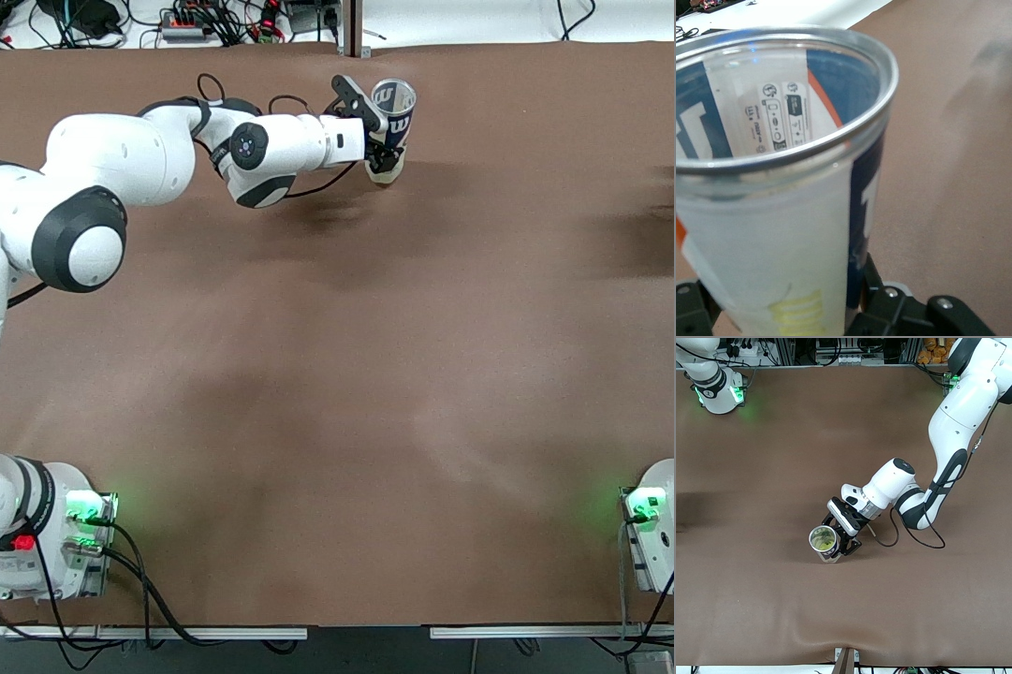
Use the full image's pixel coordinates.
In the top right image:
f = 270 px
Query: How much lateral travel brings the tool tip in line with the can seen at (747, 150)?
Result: Around 1.0 in left.
